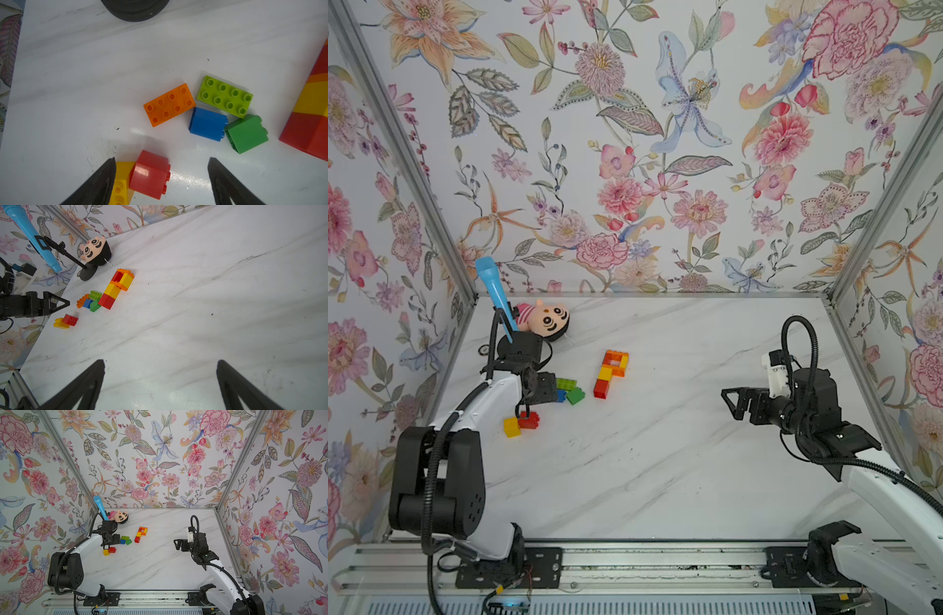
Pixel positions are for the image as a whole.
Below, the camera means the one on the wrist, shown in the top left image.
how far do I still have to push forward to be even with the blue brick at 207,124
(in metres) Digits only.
0.050
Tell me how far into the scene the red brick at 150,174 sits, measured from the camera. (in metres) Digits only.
0.133
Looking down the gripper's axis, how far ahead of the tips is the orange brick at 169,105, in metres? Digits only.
0.068
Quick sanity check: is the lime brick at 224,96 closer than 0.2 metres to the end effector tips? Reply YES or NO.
YES
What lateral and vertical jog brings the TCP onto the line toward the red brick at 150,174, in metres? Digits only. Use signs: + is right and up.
[-0.015, -0.045]
